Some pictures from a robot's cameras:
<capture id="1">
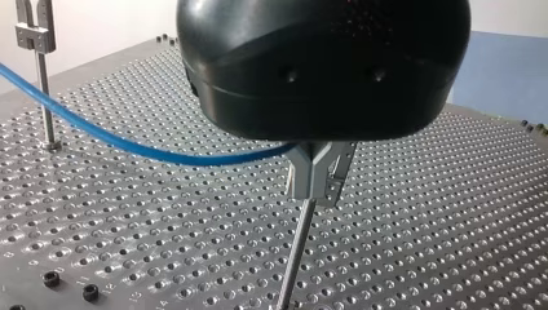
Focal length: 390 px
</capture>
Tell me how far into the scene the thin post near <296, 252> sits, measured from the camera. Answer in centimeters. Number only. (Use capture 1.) 25.5
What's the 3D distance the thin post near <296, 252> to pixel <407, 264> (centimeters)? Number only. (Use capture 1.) 14.9
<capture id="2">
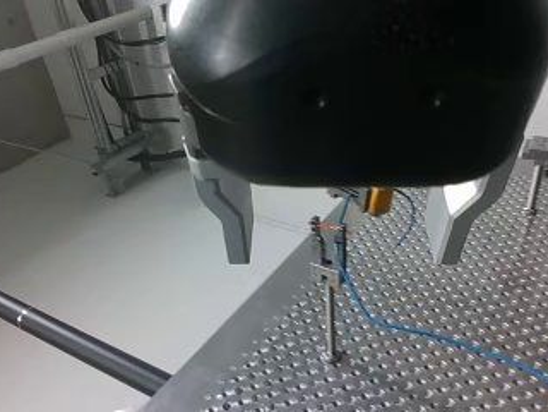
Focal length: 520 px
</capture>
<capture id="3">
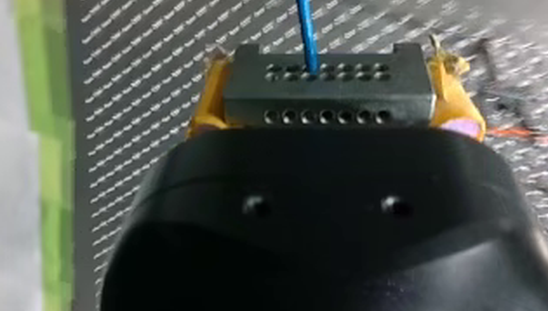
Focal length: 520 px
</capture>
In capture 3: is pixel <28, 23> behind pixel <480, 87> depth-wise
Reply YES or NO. YES.
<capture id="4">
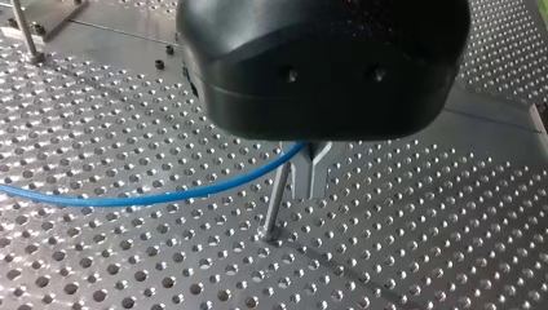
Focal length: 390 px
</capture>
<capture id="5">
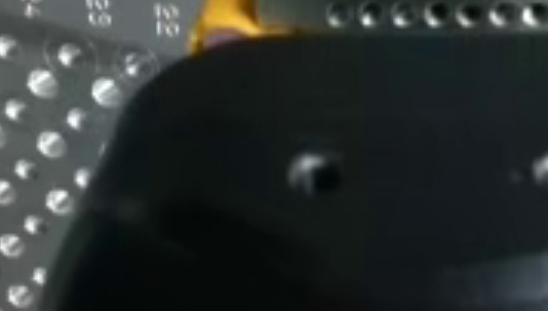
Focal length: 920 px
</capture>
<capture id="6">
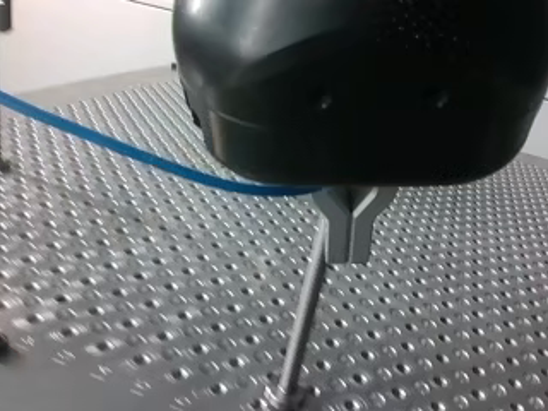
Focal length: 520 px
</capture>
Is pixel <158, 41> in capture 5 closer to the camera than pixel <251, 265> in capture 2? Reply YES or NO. YES.
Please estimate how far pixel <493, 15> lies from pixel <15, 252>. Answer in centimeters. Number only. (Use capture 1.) 130.9
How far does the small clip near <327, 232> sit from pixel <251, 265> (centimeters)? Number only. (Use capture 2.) 139.0
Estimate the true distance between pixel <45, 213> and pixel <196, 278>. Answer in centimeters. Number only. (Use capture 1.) 14.3
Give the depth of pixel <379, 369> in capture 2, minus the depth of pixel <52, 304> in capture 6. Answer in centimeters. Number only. 23.2
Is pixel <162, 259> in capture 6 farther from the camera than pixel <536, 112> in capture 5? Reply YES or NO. YES.
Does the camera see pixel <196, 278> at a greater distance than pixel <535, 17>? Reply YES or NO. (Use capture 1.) NO.
